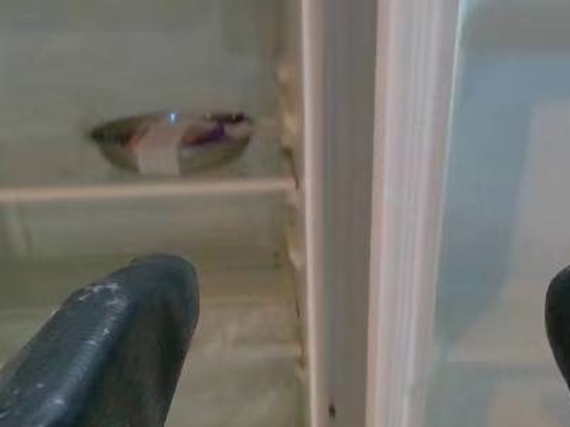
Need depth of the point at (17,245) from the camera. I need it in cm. 79.3 cm
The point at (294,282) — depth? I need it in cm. 63.0 cm
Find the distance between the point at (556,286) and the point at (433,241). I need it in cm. 18.4 cm
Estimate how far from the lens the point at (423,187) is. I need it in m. 0.264 m
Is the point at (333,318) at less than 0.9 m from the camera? Yes
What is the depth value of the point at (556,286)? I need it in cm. 9.6 cm
